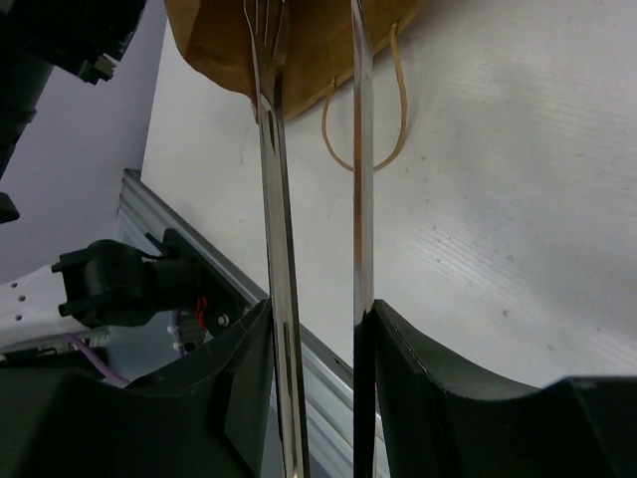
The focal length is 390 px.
Question: In three-dimensional space, how far apart are pixel column 223, row 282 and pixel column 530, row 36? (in meters) Round it.
Answer: 0.38 m

Question: If I'm looking through this camera, how far away is pixel column 530, row 36? (in meters) Round it.
Answer: 0.24 m

Question: Please identify which of pixel column 297, row 175 and pixel column 223, row 282 is nearest the camera.
Answer: pixel column 297, row 175

Question: Depth reading at pixel column 403, row 152? (in meters) Round it.
Answer: 0.31 m

